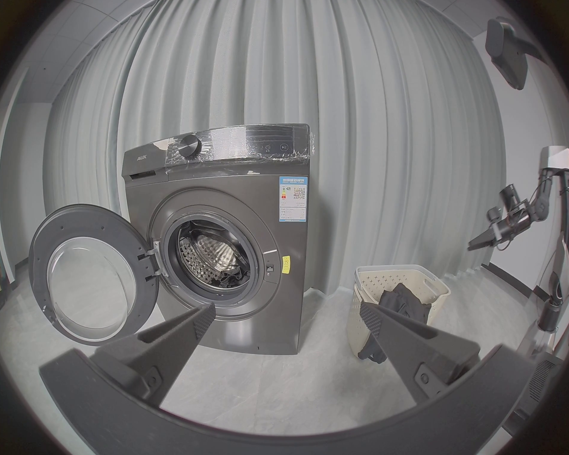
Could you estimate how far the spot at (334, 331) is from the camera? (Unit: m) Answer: 0.688 m
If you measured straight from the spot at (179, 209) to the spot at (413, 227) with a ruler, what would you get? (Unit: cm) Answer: 122.0 cm
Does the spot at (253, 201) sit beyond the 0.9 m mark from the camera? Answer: No
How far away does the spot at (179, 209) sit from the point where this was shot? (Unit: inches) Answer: 15.5 in
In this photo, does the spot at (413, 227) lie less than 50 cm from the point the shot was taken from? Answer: No
